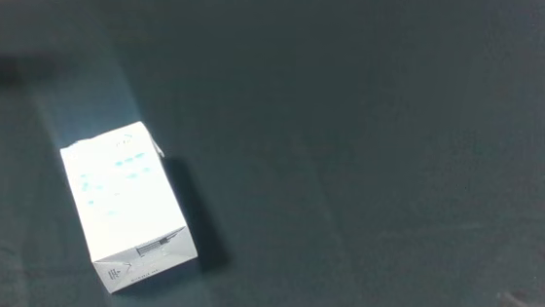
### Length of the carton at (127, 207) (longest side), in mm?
It's 107 millimeters long.

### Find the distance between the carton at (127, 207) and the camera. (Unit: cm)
I'd say 38.1 centimeters.

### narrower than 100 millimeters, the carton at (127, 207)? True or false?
true

